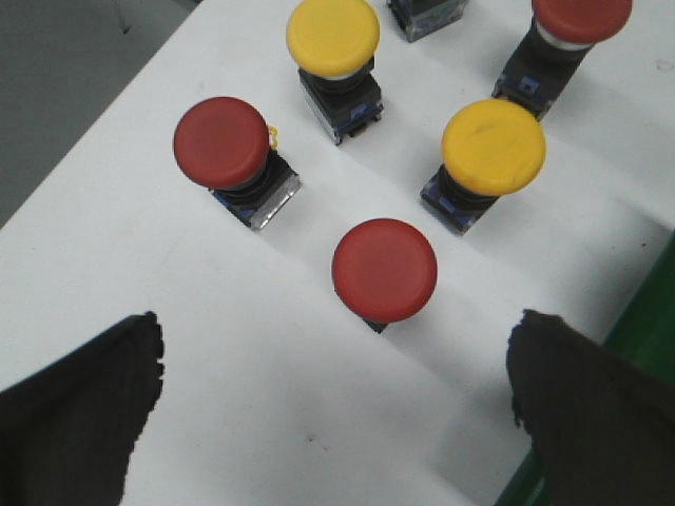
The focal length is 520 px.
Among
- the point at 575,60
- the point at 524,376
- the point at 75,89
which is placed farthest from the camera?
the point at 75,89

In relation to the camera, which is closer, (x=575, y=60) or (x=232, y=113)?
(x=232, y=113)

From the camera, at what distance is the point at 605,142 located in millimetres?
267

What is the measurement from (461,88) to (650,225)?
0.116m

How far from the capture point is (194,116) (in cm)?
20.6

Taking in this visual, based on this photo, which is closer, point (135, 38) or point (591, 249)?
point (591, 249)

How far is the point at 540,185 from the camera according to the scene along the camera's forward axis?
0.868 feet

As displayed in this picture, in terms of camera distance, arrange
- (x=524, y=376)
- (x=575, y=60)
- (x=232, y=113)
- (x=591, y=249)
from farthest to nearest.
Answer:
1. (x=591, y=249)
2. (x=575, y=60)
3. (x=232, y=113)
4. (x=524, y=376)

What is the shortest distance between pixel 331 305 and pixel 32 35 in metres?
1.275

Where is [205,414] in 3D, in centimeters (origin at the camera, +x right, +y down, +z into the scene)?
(-6.5, 9.0, 25.2)

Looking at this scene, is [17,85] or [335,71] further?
[17,85]

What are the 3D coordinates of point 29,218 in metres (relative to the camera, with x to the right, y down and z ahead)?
(-0.167, -0.006, 0.281)

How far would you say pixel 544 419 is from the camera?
0.097 meters

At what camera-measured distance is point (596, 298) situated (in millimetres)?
250

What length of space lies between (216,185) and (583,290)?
17.9 cm

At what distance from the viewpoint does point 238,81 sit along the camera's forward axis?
0.952 ft

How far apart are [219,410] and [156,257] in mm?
84

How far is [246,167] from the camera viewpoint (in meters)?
0.199

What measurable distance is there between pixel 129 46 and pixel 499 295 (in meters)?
1.154

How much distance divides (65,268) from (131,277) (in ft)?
0.118

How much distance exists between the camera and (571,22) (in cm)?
20.3

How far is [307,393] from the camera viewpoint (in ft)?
0.821

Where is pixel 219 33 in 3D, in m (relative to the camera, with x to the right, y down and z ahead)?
(-0.068, -0.112, 0.298)
